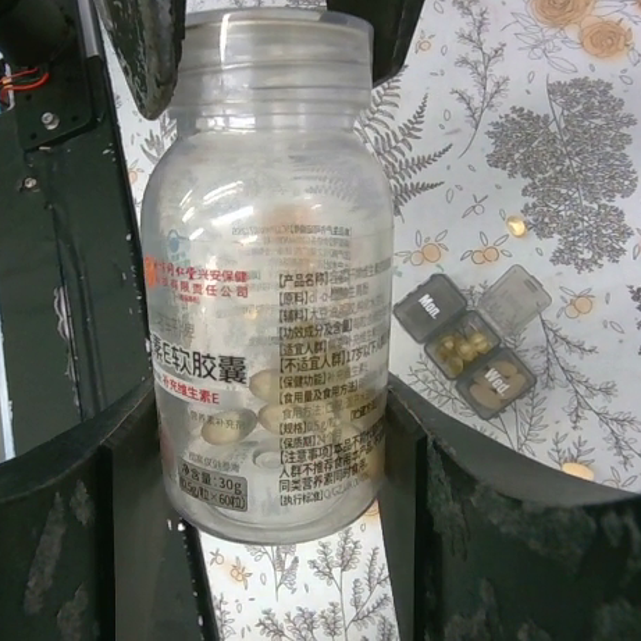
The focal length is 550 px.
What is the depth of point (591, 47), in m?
0.358
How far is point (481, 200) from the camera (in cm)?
35.4
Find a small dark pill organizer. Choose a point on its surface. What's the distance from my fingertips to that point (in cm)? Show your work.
Where the fingertips would meet: pixel (270, 384), depth ≈ 14.9 cm
Small dark pill organizer: pixel (463, 338), depth ≈ 32.8 cm
Ahead = object depth - fingertip depth = 32.8 - 14.9 = 17.9 cm
Right of the fingertips ≈ 11.5 cm
Down from the fingertips ≈ -0.4 cm
Distance = √(ahead² + right² + down²) = √(17.9² + 11.5² + (-0.4)²) = 21.3 cm
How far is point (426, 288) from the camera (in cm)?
32.9
